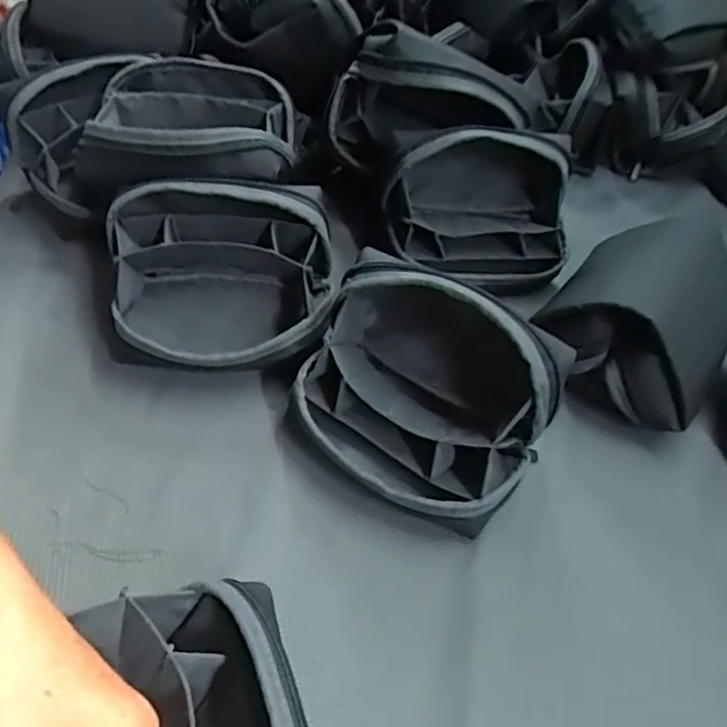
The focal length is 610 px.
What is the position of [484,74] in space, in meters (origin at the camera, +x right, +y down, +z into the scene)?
(0.104, -0.248, 0.521)

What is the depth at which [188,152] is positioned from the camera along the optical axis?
47.3 centimetres

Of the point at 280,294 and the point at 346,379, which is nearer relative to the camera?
the point at 346,379

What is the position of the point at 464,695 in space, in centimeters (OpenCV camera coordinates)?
(5.6, 18.5, 33.9)

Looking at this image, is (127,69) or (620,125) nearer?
(127,69)

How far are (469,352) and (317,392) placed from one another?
12.1cm

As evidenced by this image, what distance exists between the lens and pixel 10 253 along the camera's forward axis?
583mm

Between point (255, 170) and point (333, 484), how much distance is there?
25.6 centimetres

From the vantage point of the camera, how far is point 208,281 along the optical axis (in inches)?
19.94

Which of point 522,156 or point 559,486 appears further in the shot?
point 522,156

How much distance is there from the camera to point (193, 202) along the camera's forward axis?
1.557 ft

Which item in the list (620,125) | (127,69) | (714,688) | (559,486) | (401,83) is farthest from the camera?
(620,125)

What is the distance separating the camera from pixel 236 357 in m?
0.445

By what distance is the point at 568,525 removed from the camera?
420 millimetres

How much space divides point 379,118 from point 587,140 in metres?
0.303

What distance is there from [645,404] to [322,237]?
278 millimetres

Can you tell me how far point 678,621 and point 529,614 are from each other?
93 mm

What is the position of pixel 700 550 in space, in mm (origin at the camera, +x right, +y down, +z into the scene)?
(229, 127, 412)

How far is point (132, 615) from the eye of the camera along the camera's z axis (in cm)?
26.4

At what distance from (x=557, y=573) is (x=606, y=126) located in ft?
1.768

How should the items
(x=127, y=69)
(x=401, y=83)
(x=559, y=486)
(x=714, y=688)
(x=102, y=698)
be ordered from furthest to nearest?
(x=127, y=69) > (x=401, y=83) > (x=559, y=486) > (x=714, y=688) > (x=102, y=698)

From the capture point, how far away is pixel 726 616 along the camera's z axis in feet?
1.247

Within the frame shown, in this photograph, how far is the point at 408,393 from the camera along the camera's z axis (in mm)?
438
